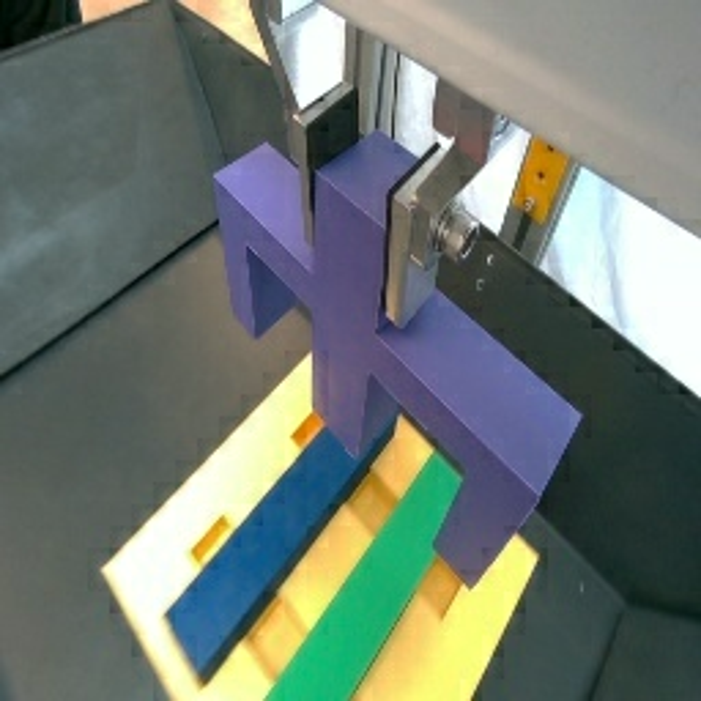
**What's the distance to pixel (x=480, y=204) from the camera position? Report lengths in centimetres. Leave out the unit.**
46.7

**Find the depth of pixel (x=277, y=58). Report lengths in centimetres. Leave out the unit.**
11.9

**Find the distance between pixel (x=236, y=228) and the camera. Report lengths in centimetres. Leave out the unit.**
19.1

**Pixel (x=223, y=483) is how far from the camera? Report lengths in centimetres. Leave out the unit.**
34.0

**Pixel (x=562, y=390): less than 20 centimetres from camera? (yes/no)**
No.

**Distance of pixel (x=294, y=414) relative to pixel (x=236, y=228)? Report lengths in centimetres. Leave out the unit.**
20.0

